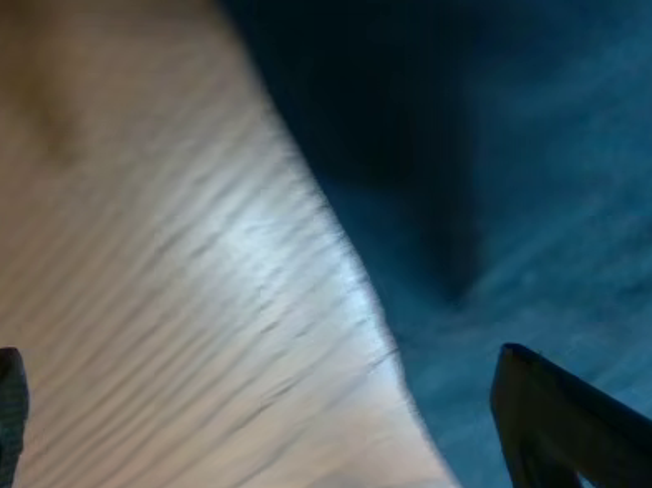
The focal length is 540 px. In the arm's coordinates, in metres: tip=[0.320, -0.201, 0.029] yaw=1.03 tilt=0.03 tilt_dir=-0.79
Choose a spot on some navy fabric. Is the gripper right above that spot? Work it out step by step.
Navy fabric: at (520, 48)
Going straight down, the gripper lands at: (257, 260)
Error right in the image ≈ 0.051 m
Error up in the image ≈ 0.053 m
Image right, in the arm's axes = (cos(yaw), sin(yaw)) = (cos(1.03), sin(1.03)) = (0.515, 0.857)
Image up, in the arm's axes = (-sin(yaw), cos(yaw)) = (-0.857, 0.515)
Move = error right × image right + error up × image up = 0.051 × (0.515, 0.857) + 0.053 × (-0.857, 0.515) = (-0.019, 0.071) m
Goal = tip + move = (0.320, -0.201) + (-0.019, 0.071) = (0.301, -0.130) m
Length of the move = √((-0.019)² + 0.071²) = 0.073 m
Lined up (within 0.02 m)? 0.073 ≥ 0.02, so no
